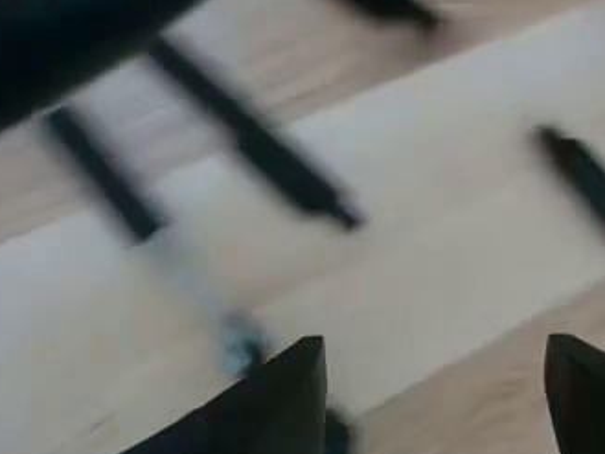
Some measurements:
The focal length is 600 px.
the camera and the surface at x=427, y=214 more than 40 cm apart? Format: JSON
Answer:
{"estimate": false}
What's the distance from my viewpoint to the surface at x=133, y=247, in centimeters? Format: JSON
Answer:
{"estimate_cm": 17.3}
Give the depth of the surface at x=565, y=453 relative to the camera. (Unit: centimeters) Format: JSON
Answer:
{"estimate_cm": 9.0}
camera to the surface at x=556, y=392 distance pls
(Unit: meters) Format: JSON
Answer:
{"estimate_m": 0.094}
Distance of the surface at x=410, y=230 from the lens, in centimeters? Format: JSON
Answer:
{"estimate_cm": 18.6}
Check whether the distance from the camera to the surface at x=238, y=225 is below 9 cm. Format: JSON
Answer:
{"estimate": false}
